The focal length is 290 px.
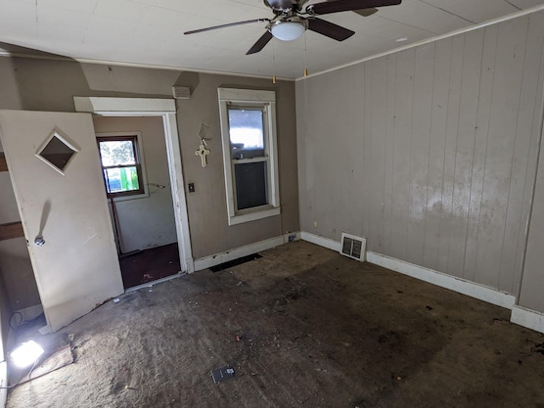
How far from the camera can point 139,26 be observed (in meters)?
2.23

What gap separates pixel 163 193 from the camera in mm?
5032

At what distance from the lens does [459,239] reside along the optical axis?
311cm

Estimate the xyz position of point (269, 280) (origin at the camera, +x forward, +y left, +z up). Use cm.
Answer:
(362, 3, -94)

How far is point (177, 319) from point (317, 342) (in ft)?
4.56

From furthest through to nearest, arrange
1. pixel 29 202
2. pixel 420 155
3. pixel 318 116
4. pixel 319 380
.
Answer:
pixel 318 116, pixel 420 155, pixel 29 202, pixel 319 380

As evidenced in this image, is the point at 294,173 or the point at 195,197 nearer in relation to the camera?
the point at 195,197

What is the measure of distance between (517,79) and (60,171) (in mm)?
4135

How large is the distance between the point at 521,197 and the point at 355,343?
1.93 meters

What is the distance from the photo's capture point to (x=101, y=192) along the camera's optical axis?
3.03 meters

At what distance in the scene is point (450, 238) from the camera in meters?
3.17

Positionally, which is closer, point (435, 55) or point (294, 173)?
point (435, 55)

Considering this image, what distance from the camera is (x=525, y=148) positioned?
2.59 meters

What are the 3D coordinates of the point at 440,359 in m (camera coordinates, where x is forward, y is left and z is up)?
(2.25, -1.26, -1.17)

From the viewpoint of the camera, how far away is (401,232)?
3.61 metres

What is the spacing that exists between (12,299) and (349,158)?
410cm

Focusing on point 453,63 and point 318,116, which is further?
point 318,116

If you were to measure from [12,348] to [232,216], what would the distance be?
264cm

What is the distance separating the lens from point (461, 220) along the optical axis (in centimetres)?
307

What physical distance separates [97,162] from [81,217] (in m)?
0.58

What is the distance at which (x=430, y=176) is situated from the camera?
3.25 meters

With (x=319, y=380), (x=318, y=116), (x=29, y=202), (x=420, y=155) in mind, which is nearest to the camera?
(x=319, y=380)

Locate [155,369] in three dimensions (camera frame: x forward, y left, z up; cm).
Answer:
(226, 91, -129)
